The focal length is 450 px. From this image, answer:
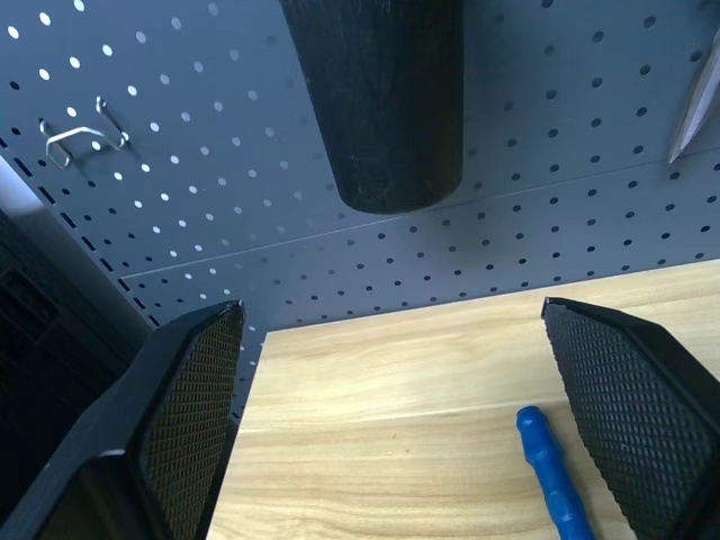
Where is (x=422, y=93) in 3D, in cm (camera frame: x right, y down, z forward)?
(2.5, -7.3, 18.0)

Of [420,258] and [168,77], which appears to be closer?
[168,77]

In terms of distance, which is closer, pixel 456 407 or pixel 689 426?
pixel 689 426

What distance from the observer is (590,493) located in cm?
23.8

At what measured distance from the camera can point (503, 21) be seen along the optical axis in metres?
0.23

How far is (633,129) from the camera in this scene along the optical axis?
25.9cm

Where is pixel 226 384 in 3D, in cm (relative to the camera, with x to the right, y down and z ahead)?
(-2.7, 2.2, 9.0)

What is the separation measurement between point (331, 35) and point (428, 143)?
0.06 metres

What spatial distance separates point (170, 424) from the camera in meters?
0.07

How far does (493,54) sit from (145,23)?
0.20 m

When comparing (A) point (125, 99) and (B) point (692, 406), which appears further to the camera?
(A) point (125, 99)

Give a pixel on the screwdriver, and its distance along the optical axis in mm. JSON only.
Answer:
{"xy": [551, 473], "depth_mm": 237}

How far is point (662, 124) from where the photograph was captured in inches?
10.03

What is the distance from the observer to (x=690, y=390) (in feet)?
0.21

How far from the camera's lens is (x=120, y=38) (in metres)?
0.26

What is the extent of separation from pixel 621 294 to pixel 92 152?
39.2cm

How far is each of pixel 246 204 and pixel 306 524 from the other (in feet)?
0.73

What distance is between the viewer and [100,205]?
0.35 meters
